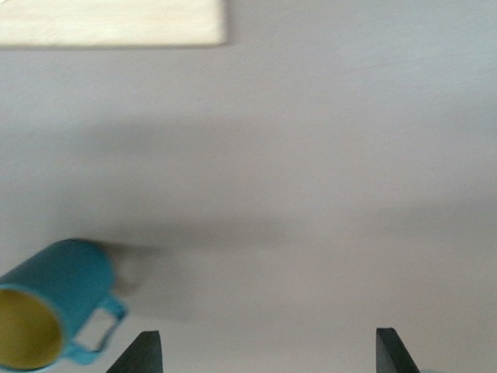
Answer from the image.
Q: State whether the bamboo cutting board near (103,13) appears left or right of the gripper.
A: left
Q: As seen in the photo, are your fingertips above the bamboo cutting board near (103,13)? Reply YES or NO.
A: NO
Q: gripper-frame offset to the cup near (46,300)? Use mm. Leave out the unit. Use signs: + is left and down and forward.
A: +173, +26, +106
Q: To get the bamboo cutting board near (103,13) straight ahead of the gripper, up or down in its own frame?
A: up
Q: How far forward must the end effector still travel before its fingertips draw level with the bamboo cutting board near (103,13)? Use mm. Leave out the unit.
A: 156
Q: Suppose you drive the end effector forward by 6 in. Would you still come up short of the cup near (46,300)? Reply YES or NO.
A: NO
